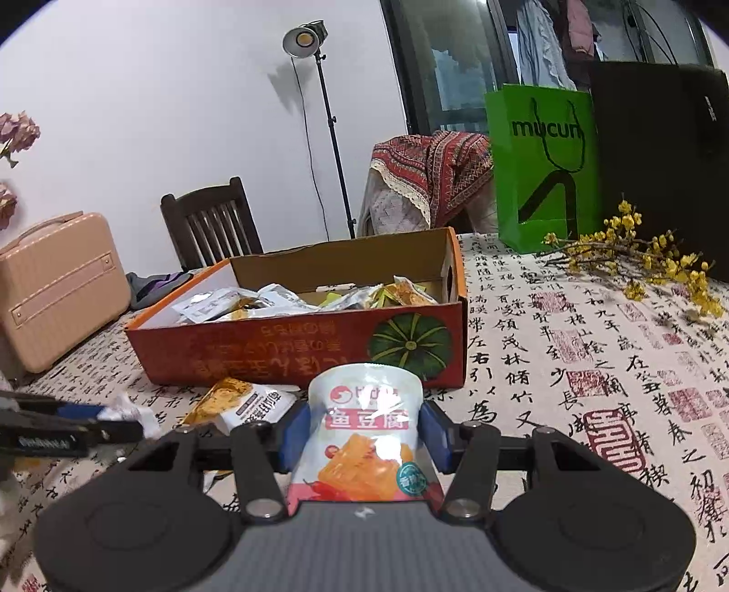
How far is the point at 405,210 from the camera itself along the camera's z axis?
1.064 m

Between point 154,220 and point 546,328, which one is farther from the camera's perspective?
point 154,220

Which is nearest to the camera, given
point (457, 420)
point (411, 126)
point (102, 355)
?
point (457, 420)

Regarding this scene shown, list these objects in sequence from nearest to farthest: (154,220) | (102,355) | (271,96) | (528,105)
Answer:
(528,105), (102,355), (154,220), (271,96)

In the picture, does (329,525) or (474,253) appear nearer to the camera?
(329,525)

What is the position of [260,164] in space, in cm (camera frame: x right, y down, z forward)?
(-48.2, -75.6, 137.2)

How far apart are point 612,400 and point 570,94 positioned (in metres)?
0.470

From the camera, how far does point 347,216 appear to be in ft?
5.808

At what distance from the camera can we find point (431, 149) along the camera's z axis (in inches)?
39.96

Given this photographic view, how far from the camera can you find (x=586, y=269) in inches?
15.70

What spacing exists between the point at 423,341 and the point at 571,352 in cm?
14.0

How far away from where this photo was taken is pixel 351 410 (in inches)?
5.28

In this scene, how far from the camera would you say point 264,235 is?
1418mm

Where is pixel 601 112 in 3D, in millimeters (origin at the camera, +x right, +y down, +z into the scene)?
(365, -336, 346)

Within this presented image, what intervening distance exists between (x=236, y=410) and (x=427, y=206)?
3.137 ft

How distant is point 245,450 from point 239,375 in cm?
21.7

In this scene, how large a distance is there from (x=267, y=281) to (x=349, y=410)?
393 millimetres

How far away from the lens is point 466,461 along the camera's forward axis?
0.245 feet

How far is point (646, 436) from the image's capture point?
15.4cm

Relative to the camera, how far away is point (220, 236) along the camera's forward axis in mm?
1097

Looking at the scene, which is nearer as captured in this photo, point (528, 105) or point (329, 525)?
point (329, 525)

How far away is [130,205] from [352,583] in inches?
41.17

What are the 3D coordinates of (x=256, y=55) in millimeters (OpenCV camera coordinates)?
(-551, -1378, 1226)
